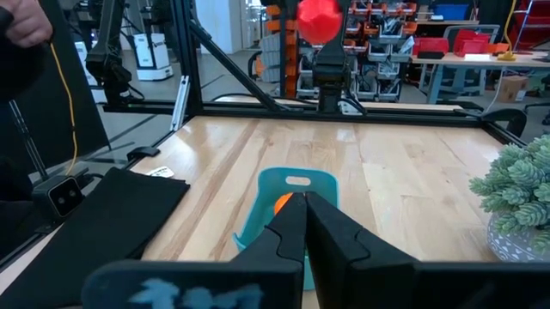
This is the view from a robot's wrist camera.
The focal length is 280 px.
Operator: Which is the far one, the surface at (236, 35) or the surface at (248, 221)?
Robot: The surface at (236, 35)
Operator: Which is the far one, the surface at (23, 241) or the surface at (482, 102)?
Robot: The surface at (482, 102)
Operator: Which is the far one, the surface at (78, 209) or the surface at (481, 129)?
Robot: The surface at (481, 129)
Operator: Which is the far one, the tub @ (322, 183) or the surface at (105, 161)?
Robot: The surface at (105, 161)
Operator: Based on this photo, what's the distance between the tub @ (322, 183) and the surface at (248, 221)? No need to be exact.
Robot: 12 cm
